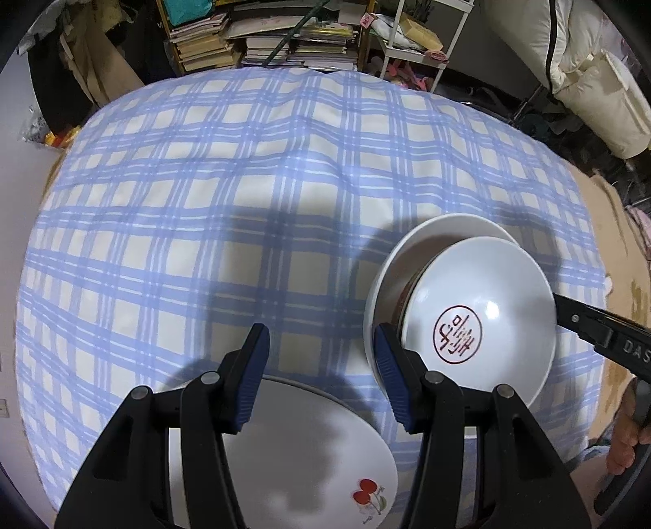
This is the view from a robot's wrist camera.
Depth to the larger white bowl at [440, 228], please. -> I'd say 14.3 centimeters.
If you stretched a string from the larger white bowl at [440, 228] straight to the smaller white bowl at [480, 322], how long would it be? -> Around 7.3 centimeters, point to point.
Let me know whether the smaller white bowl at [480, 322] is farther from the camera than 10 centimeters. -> Yes
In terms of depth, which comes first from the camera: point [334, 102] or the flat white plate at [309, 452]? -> The nearer one is the flat white plate at [309, 452].
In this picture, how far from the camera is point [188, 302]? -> I'd say 16.2 centimeters.
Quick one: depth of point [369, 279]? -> The depth is 18.0 centimeters.
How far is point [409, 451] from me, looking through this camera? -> It's about 14.9 centimeters away.
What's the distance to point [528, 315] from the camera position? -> Roughly 12.9 centimeters.
